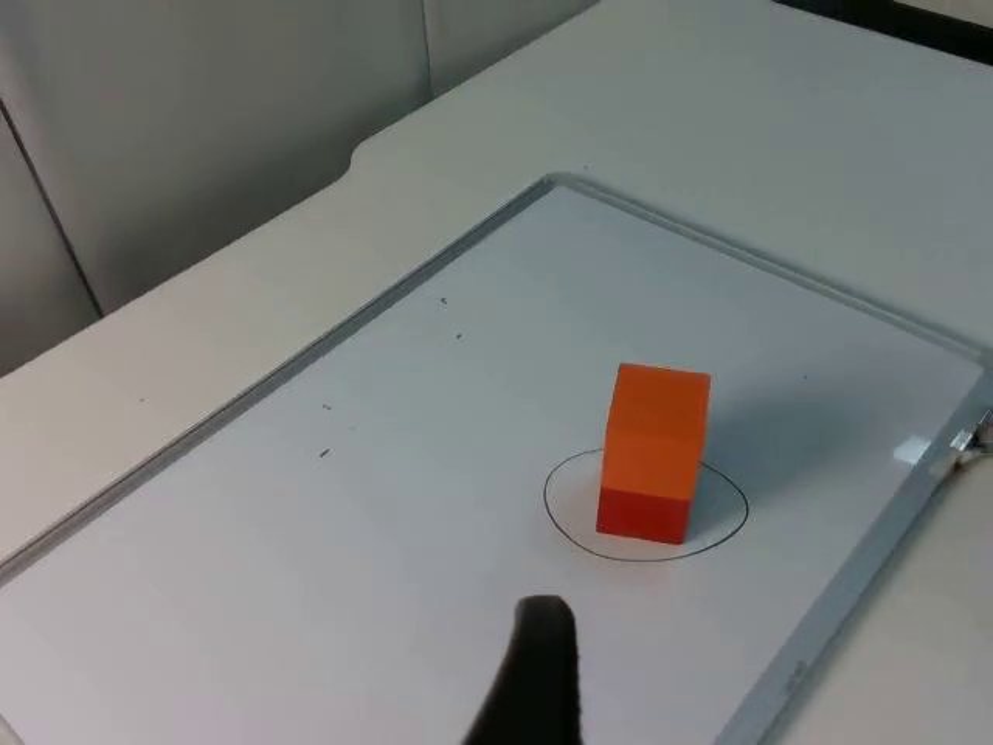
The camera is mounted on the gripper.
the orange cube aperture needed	49mm
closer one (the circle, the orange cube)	the orange cube
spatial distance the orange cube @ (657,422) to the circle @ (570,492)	113mm
